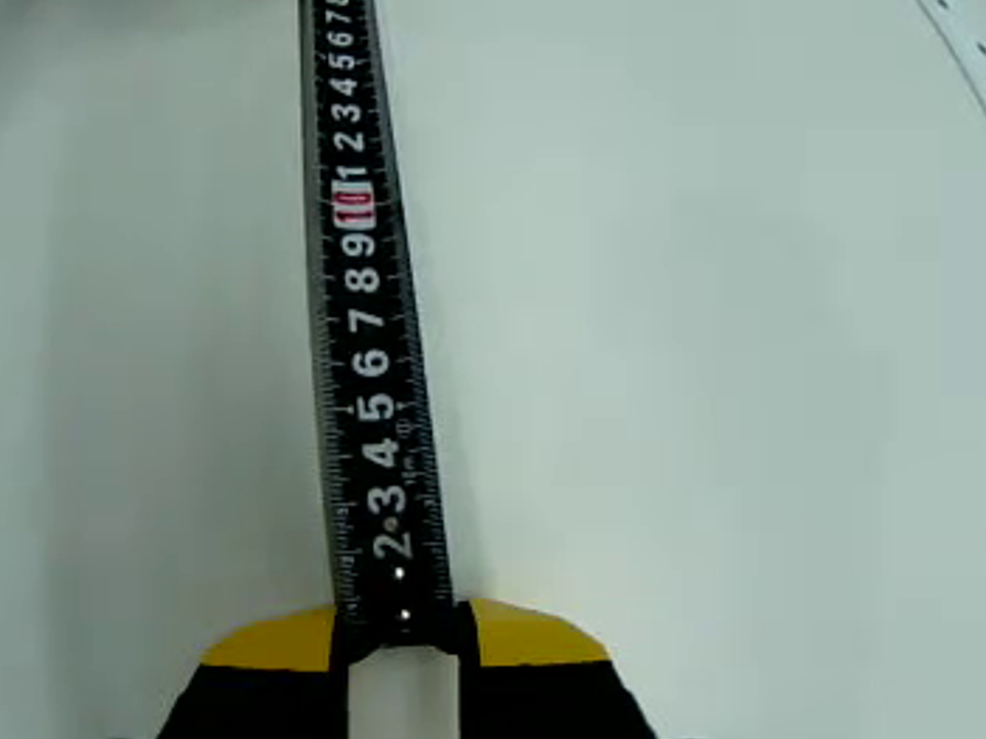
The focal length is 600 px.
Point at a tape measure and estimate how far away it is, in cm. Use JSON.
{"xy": [380, 473], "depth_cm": 11.2}
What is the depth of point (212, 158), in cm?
15.7
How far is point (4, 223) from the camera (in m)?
0.15
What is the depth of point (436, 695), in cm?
11.6
